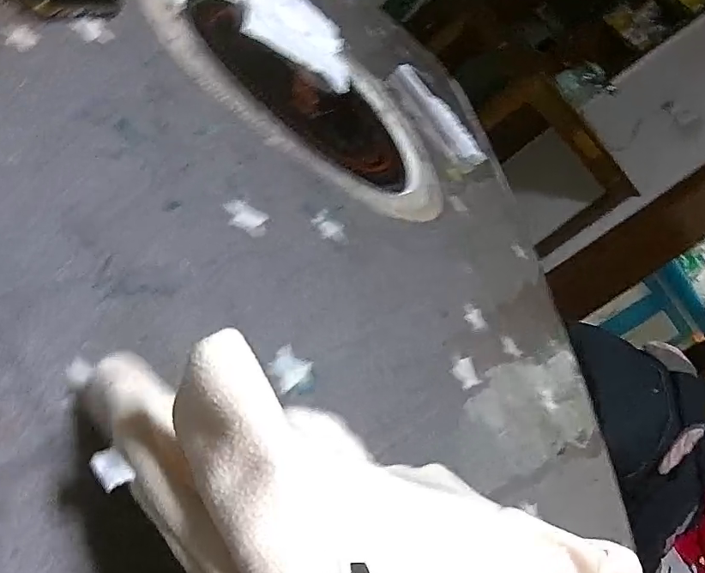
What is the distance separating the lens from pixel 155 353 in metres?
0.21

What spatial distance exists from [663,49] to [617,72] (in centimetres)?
27.5

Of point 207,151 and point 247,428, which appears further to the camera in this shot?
point 207,151

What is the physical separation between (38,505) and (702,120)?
2.85 metres

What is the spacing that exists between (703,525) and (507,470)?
1.32m

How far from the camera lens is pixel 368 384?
294 mm

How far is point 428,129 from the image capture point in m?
0.70

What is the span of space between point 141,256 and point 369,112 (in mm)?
393

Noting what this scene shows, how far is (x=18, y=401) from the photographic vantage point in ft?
0.52

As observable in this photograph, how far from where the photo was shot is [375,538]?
0.18 m

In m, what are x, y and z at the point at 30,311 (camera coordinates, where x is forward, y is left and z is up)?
(0.180, 0.099, -0.004)

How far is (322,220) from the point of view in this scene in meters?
0.36

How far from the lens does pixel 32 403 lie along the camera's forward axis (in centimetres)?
16.2

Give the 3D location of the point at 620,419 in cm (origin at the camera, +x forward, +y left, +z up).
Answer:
(121.5, -55.6, -25.2)

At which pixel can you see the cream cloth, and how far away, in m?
(267, 506), 0.117 m

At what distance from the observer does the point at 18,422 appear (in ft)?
0.51

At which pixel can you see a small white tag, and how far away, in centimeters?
(112, 469), 14.0 centimeters

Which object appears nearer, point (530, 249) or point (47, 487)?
point (47, 487)
